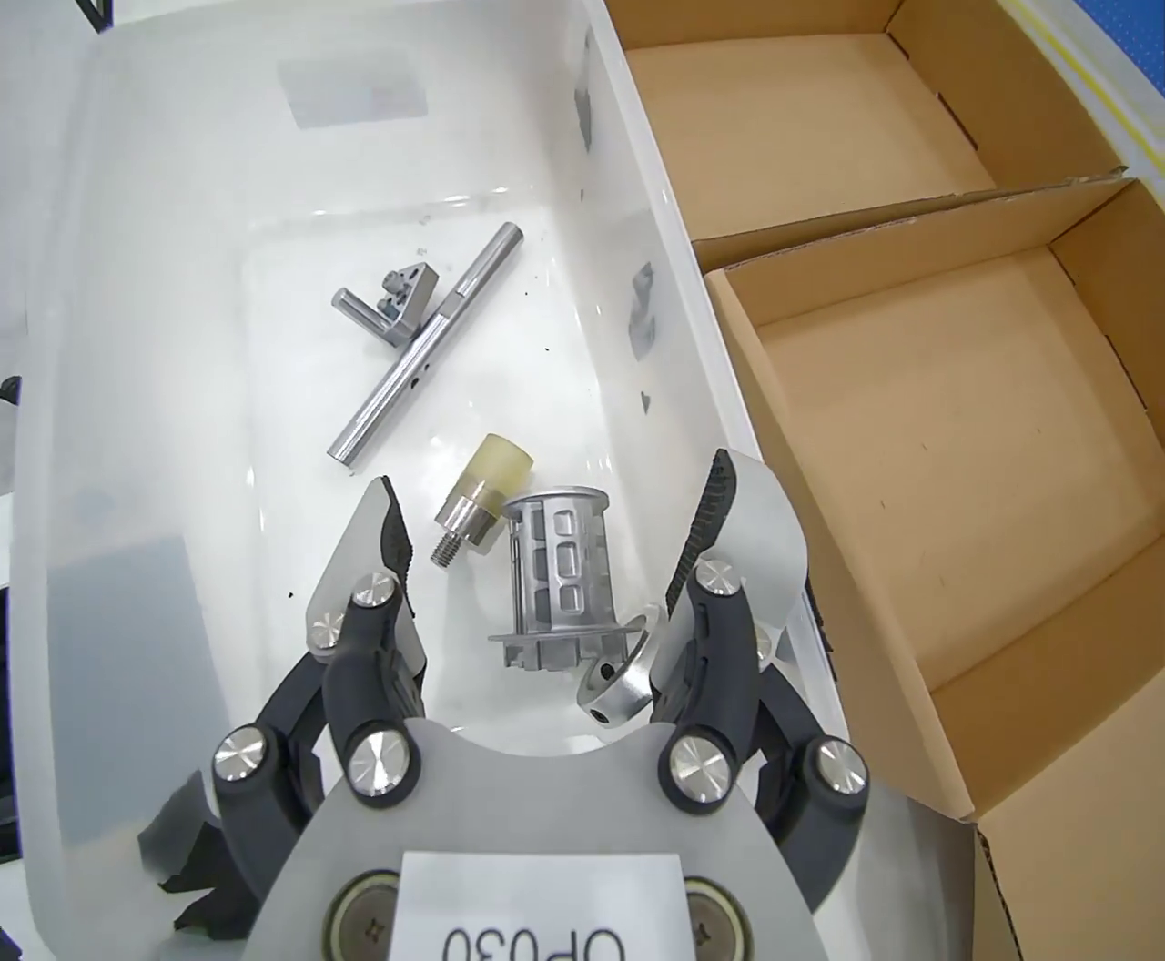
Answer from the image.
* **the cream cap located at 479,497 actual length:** 2.5 in
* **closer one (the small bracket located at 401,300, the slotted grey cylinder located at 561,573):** the slotted grey cylinder
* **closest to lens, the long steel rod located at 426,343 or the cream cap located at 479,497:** the cream cap
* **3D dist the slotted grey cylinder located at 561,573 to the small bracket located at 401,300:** 6.0 in
